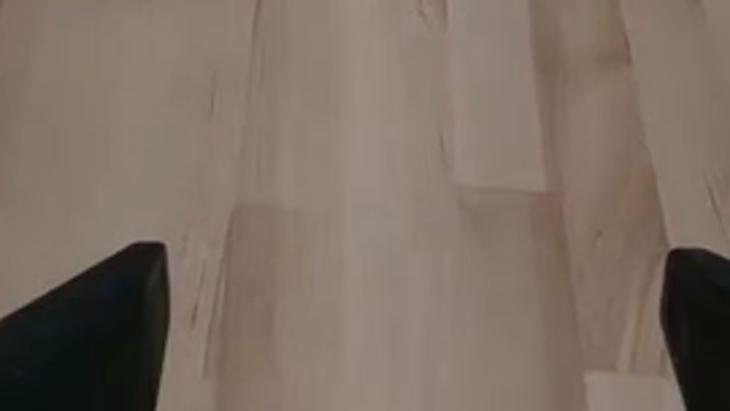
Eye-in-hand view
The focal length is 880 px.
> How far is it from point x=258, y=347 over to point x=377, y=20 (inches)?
6.7 in.
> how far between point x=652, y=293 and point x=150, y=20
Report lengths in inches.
9.8 in.
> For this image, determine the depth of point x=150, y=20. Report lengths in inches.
15.4 in.
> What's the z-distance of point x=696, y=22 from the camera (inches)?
17.5 in.
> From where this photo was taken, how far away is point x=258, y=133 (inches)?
14.6 in.
